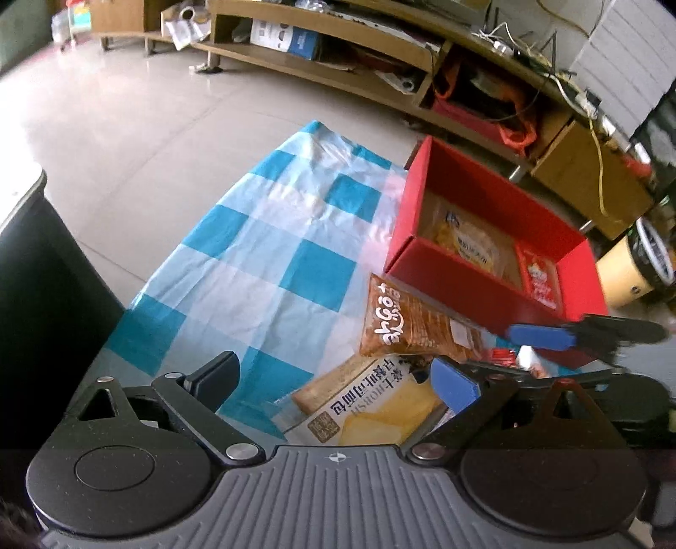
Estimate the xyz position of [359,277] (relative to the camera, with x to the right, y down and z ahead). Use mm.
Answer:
(20, -7, 285)

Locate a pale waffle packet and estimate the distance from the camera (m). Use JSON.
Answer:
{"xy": [469, 245], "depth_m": 0.308}

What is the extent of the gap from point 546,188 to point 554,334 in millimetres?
1125

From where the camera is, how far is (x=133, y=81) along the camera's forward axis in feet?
2.548

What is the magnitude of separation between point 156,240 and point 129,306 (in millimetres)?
383

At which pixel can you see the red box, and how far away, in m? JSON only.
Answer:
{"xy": [461, 291], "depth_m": 0.261}

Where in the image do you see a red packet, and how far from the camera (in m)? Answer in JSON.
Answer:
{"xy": [541, 283], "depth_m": 0.348}

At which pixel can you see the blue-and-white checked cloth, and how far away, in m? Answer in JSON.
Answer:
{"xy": [271, 236], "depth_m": 0.280}

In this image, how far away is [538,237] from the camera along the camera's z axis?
383 millimetres

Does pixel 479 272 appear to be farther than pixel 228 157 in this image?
No

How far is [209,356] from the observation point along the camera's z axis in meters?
0.218

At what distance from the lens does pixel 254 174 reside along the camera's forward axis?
31.4cm

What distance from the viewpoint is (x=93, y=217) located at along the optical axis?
527mm

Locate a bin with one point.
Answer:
(634, 270)

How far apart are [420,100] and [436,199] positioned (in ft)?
1.872

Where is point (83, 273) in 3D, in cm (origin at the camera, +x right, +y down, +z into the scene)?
(-18.6, -0.9, 17.6)

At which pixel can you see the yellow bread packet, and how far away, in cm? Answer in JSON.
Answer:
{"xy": [376, 406], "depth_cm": 21.2}

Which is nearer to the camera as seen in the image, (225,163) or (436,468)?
(436,468)

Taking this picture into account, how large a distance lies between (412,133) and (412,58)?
30.1 centimetres

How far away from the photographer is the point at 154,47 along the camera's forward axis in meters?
0.865

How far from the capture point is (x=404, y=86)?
812 mm

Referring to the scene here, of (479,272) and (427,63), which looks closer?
(479,272)

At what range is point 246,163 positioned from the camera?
686mm
